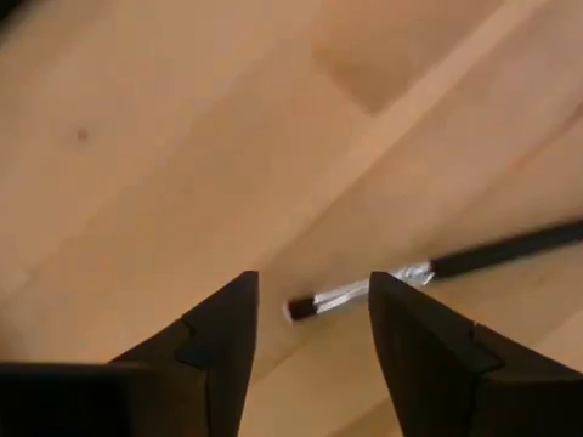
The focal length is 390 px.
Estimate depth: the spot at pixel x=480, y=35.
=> The camera is 152 mm from the spot at pixel x=480, y=35.
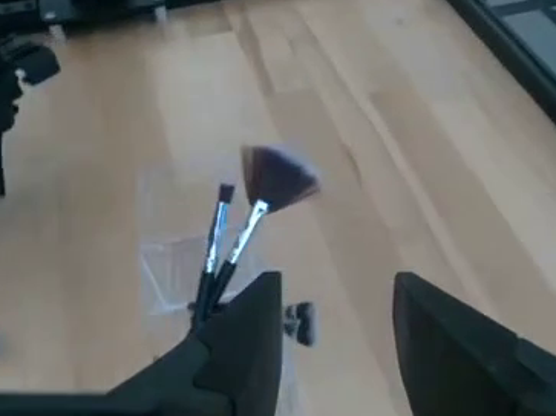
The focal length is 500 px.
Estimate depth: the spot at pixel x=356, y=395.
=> The camera is 304 mm from the spot at pixel x=356, y=395.
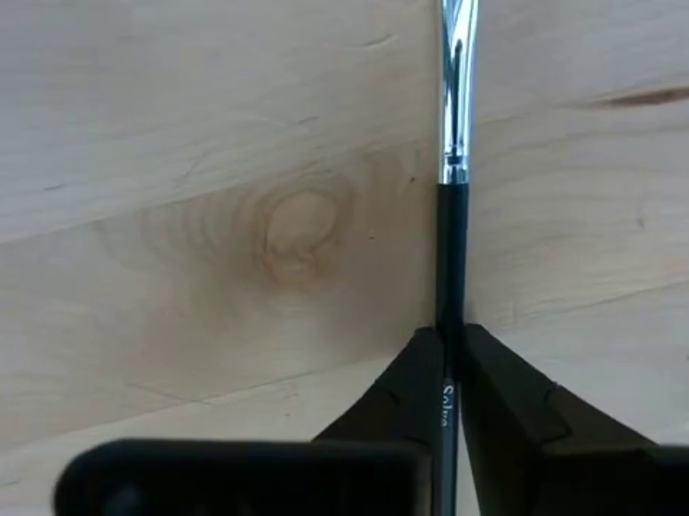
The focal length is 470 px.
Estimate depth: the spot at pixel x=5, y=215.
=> The camera is 97 mm from the spot at pixel x=5, y=215.
